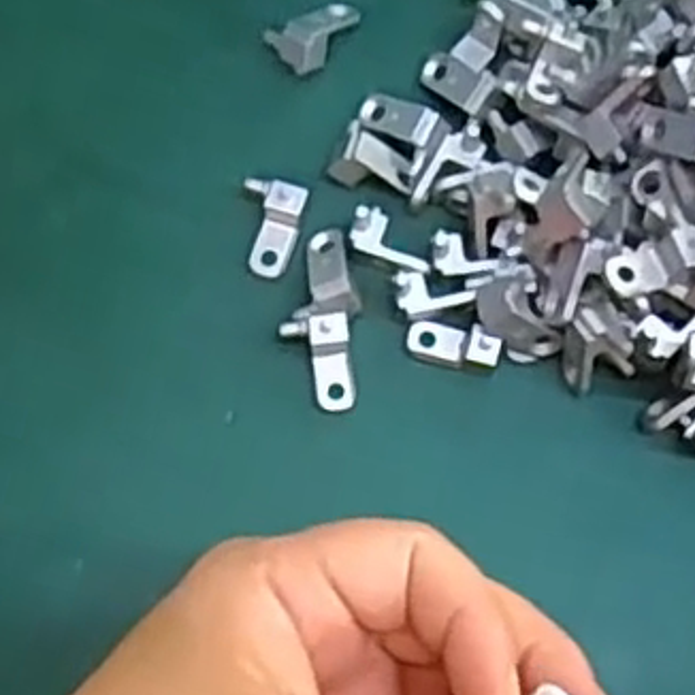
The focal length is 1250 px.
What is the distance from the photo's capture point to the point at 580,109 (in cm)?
31.4

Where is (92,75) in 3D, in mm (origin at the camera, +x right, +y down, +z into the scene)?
(-69, -74, 341)

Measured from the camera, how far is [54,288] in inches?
12.65

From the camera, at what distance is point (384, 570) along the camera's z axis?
247mm

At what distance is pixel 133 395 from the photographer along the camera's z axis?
0.314 m

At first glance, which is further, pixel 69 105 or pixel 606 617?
pixel 69 105

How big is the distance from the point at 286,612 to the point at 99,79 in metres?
0.167

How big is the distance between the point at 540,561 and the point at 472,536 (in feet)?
0.059

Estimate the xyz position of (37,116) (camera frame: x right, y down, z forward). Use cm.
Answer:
(-8.3, -6.2, 33.7)

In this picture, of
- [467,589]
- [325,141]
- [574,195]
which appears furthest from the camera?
[325,141]

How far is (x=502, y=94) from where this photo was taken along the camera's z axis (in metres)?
0.328

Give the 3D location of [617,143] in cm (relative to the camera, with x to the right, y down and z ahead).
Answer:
(6.6, -5.0, 30.9)

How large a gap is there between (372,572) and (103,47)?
175 mm

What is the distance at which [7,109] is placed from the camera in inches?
13.28

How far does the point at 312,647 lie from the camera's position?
24.8 centimetres

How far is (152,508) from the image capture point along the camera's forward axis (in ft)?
1.012

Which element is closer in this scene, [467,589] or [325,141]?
[467,589]

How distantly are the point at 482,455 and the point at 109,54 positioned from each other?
0.489 feet

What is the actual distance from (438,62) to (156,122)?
0.077m

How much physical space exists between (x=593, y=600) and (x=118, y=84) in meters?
0.185

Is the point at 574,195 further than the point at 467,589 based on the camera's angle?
Yes

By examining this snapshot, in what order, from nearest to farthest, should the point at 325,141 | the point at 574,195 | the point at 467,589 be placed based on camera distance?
the point at 467,589, the point at 574,195, the point at 325,141

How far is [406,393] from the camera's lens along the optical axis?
1.036 feet
